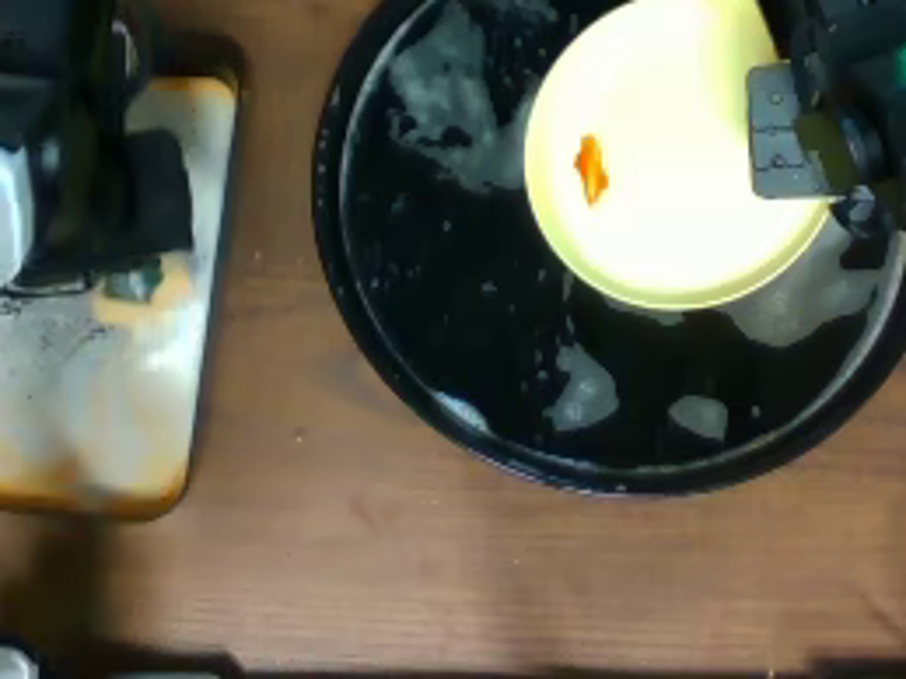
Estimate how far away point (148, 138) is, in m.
0.79
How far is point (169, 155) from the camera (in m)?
0.79
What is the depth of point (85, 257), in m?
0.78
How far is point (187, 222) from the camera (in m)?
0.78
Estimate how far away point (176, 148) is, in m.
0.79
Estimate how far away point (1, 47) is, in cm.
67.8
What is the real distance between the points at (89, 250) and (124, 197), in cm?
3.0
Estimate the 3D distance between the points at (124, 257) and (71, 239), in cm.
5.2
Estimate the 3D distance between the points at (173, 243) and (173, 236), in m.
0.003
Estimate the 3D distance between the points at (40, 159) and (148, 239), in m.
0.16
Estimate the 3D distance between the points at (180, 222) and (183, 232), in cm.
0.6
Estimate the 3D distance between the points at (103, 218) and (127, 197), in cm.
2.7
